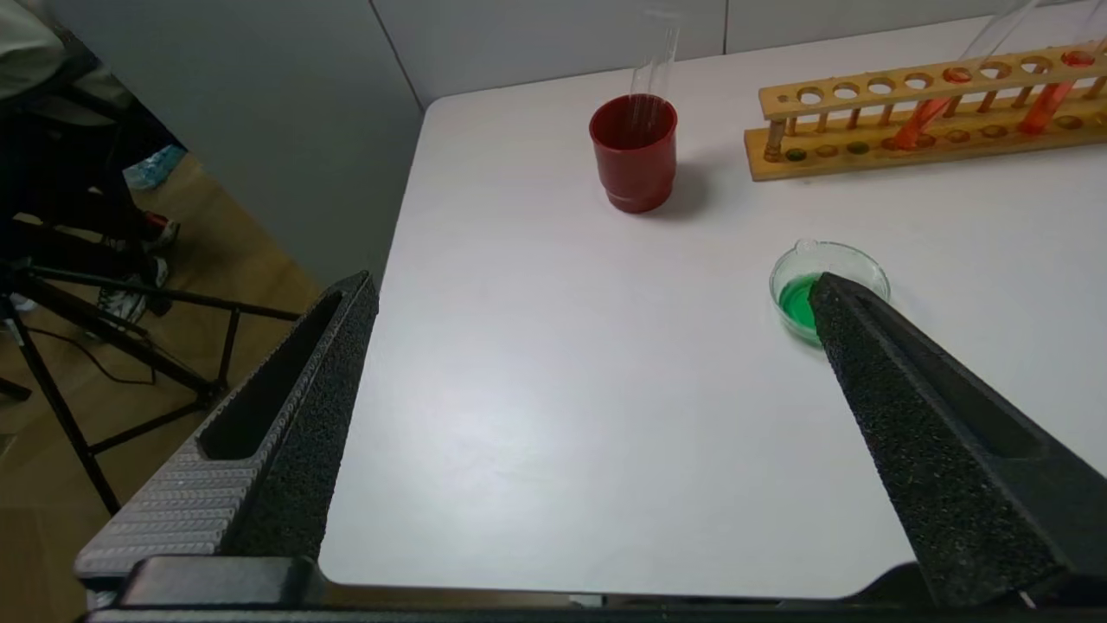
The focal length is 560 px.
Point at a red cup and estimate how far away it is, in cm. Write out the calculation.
Pixel: (636, 154)
Edges: (633, 95), (633, 213)
Span in pixels = 213 − 95 = 118 px
Physical span ≈ 11.4 cm
Depth = focal length × physical span ÷ span in pixels = 560 × 11.4 ÷ 118 = 54.1 cm
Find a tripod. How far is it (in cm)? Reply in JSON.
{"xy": [101, 325], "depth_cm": 124.9}
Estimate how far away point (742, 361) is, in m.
0.468
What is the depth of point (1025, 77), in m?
0.456
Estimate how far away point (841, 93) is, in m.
0.601
